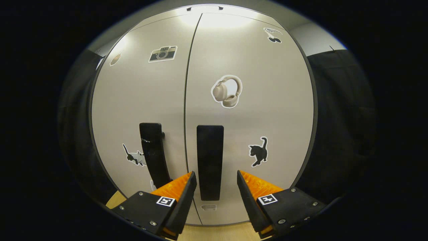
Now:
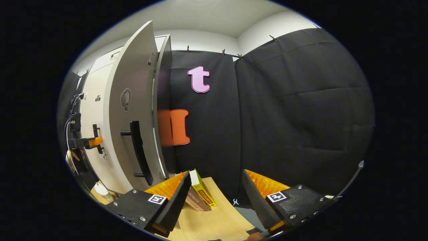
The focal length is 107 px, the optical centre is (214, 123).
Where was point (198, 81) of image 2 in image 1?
hidden
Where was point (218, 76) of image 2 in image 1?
hidden
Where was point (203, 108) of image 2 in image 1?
hidden
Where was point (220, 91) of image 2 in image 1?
hidden
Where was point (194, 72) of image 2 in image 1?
hidden
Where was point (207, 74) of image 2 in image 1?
hidden
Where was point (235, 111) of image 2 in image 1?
hidden
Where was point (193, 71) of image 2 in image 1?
hidden
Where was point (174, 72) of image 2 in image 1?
hidden
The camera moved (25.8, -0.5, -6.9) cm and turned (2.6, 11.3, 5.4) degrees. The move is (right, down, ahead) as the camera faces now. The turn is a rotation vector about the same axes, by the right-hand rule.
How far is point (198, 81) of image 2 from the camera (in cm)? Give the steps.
Match in image 1: hidden, so can't triangulate
Depth ~ 63.8 cm
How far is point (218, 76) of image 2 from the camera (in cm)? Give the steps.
Match in image 1: hidden, so can't triangulate
Depth ~ 68.6 cm
